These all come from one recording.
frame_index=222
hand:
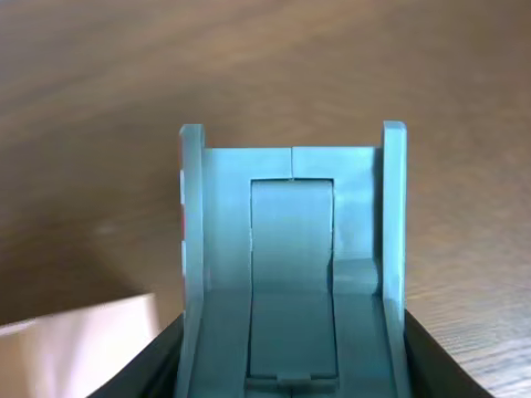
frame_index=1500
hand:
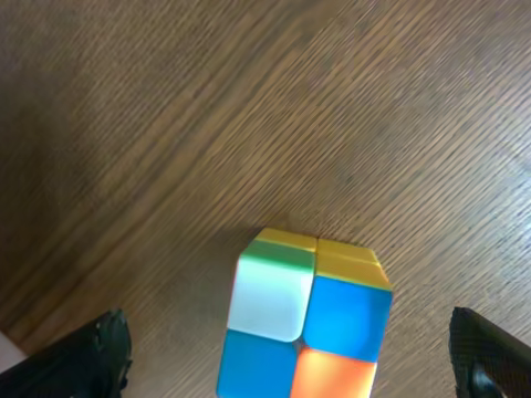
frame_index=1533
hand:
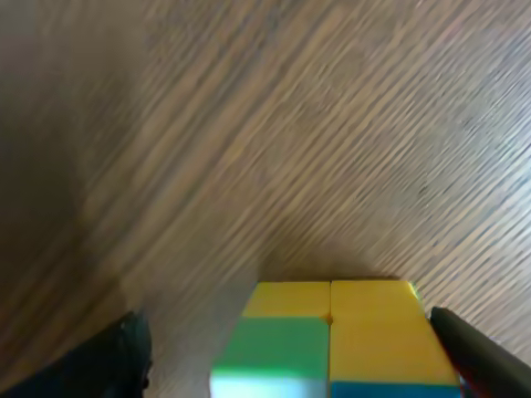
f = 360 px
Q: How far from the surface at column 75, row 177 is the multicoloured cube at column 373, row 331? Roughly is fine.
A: about 4 inches
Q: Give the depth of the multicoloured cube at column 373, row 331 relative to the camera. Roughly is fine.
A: about 3 inches
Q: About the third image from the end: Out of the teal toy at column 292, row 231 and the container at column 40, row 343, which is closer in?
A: the teal toy
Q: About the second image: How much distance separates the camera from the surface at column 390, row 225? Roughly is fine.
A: about 6 inches
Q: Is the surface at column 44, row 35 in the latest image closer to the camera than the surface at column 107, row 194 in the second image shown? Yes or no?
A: yes
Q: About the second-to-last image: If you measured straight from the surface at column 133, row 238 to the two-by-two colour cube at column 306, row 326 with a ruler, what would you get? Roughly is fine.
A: about 4 inches
